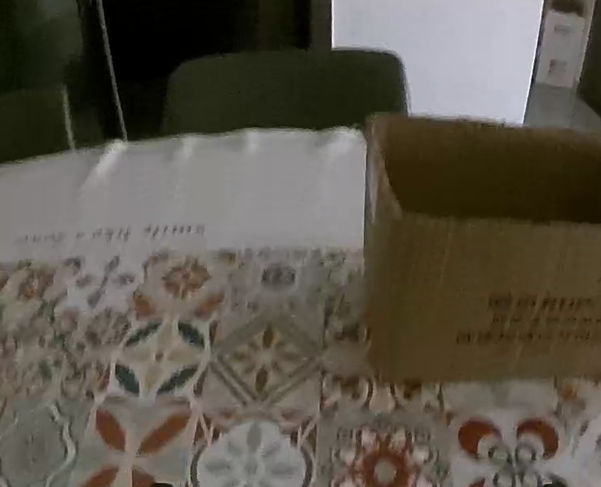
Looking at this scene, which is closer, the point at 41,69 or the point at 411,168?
the point at 411,168

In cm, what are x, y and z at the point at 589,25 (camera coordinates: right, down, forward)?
(188.8, -163.9, 284.1)

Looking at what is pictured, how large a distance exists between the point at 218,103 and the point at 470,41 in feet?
2.984

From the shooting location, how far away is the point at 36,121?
0.775m

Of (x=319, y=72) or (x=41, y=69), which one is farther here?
(x=41, y=69)

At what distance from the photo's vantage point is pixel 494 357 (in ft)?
1.077

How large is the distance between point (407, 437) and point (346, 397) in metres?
0.054

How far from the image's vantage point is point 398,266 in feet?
0.922

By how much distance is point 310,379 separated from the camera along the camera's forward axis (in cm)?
36.5

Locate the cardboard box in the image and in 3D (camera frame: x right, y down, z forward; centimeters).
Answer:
(525, 282), at (13.6, 2.0, 28.3)

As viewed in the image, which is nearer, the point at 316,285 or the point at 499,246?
the point at 499,246

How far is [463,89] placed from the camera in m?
1.409

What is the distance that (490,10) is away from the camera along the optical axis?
125.0 cm

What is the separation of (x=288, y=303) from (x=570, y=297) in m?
0.235

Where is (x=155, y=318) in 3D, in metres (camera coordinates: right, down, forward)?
(-0.130, 0.063, 0.430)

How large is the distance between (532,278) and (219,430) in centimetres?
23.4

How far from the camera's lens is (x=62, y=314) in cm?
44.7

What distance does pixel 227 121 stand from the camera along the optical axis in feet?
2.459
